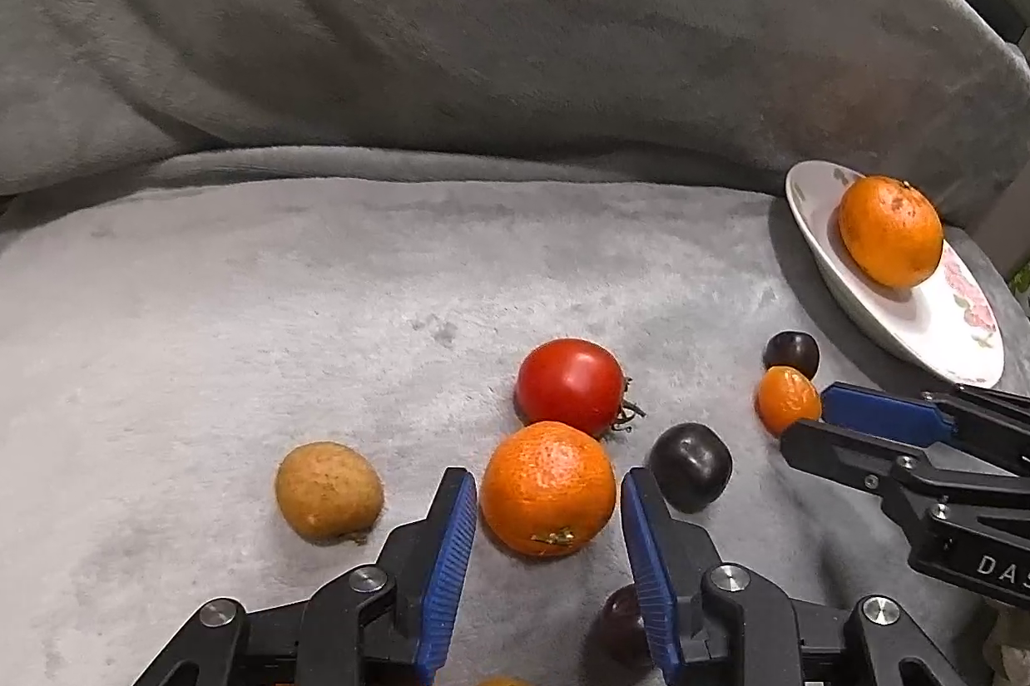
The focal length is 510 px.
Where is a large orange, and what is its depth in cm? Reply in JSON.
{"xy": [547, 486], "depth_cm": 12.3}
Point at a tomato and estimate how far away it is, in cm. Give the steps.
Position in the image: (570, 381)
Edges: (518, 373), (623, 395)
Size in the image = √((623 − 518)² + (395 − 373)²) = 107 px
Actual size ≈ 3.3 cm
Depth = focal length × actual size / size in the image = 510 × 3.3 / 107 = 15.7 cm
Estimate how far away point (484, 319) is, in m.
0.187
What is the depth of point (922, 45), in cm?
21.4
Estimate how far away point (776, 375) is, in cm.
18.6
